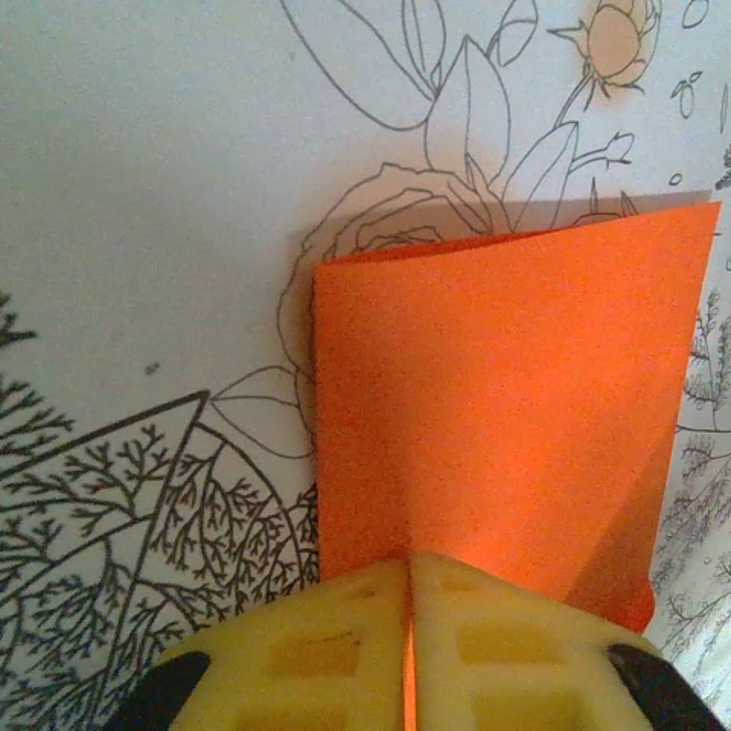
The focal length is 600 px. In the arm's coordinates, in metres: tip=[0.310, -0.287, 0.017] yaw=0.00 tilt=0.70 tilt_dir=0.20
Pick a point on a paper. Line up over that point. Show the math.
Paper: at (491, 437)
Where the gripper would land: (404, 581)
Gap right in the image ≈ 0.016 m
Gap up in the image ≈ 0.021 m
Image right, in the arm's axes = (cos(yaw), sin(yaw)) = (cos(0.00), sin(0.00)) = (1.000, 0.000)
Image up, in the arm's axes = (-sin(yaw), cos(yaw)) = (0.000, 1.000)
Move = gap right × image right + gap up × image up = 0.016 × (1.000, 0.000) + 0.021 × (0.000, 1.000) = (0.016, 0.021) m
Target = tip + move = (0.310, -0.287) + (0.016, 0.021) = (0.326, -0.266) m
Distance to move = √(0.016² + 0.021²) = 0.026 m
Lined up to begin with (within 0.02 m)? 0.026 ≥ 0.02, so no
